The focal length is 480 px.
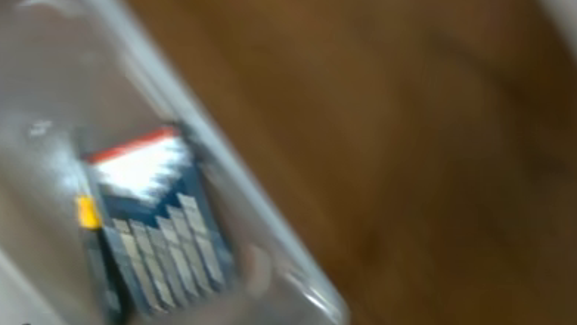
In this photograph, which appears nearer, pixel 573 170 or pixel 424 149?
pixel 424 149

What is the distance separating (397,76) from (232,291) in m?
0.220

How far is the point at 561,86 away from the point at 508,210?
0.118m

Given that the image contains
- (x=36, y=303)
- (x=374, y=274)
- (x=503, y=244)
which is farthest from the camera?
(x=503, y=244)

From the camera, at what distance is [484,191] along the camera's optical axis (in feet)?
1.378

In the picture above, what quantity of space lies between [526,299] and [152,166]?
0.343m

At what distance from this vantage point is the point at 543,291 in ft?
1.419

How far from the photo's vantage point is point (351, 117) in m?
0.394

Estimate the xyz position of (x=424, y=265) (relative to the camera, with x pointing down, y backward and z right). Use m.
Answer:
(0.088, -0.408, 0.115)

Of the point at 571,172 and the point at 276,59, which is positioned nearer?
the point at 276,59

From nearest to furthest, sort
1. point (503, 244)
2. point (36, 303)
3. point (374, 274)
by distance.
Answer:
point (36, 303) → point (374, 274) → point (503, 244)

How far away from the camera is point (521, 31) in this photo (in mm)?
426

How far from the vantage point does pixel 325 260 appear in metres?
0.389

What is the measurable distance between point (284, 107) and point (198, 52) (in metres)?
0.078

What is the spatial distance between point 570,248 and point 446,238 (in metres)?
0.122

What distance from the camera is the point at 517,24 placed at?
16.74 inches

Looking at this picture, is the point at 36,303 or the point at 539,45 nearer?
the point at 36,303

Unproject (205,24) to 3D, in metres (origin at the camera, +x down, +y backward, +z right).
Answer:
(-0.104, -0.370, -0.063)

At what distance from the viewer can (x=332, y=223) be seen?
0.391m

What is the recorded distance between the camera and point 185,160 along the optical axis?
0.360 metres

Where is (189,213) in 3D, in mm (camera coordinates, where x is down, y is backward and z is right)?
(39, -359, -75)

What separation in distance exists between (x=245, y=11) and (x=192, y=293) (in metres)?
0.222

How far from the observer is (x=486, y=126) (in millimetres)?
419
